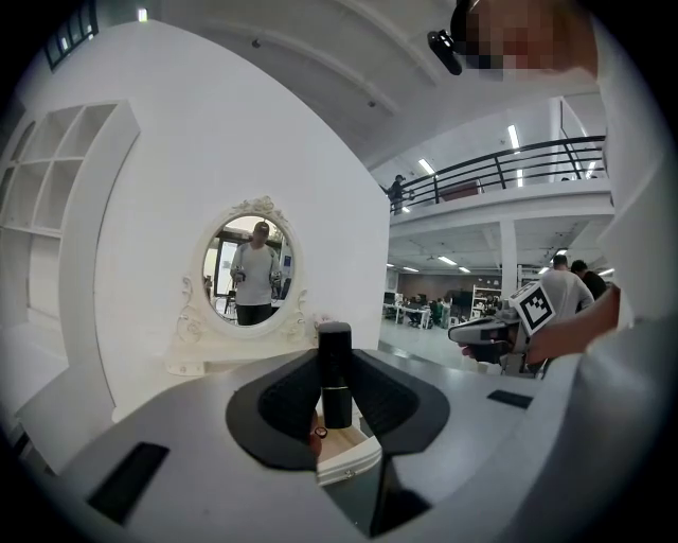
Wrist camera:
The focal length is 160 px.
Could you work out the distance between the spot at (x=296, y=219) and the black lipstick tube at (x=335, y=371)? [centimetres] Number only.
Answer: 86.5
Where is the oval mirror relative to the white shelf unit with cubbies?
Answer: The oval mirror is to the right of the white shelf unit.
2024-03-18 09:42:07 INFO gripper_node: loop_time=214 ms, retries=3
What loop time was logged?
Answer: The logged loop time was 214 ms.
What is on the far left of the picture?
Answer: A white shelf unit with cubbies
Which lies at a shorter distance from the camera: the spot at (x=336, y=159) or the spot at (x=284, y=130)?
Answer: spot at (x=284, y=130)
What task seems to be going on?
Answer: Picking up or placing a small black tube
